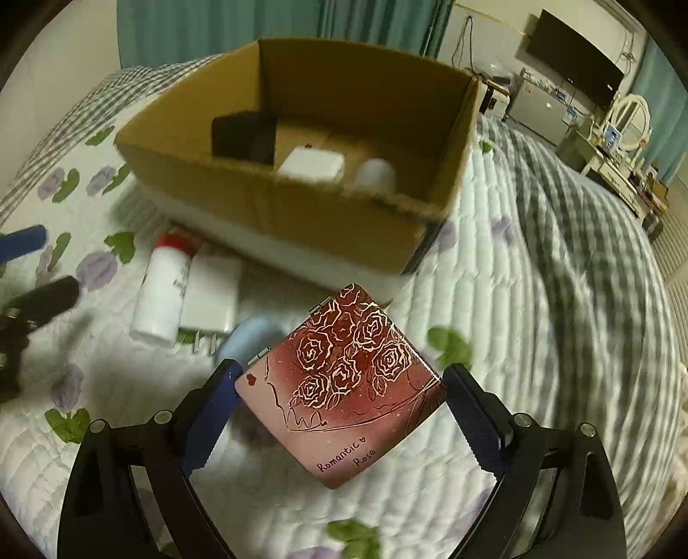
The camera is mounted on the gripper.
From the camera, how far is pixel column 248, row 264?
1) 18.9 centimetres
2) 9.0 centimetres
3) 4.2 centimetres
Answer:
1
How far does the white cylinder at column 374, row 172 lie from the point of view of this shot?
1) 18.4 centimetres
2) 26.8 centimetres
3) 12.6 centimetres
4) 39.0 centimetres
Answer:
1
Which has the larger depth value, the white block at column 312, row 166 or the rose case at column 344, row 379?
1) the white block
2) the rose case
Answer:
1
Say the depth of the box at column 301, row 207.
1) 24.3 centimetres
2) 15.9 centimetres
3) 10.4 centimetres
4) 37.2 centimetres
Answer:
3
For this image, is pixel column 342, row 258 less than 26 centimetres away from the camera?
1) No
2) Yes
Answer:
2
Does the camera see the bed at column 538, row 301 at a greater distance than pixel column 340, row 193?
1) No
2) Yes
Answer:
2
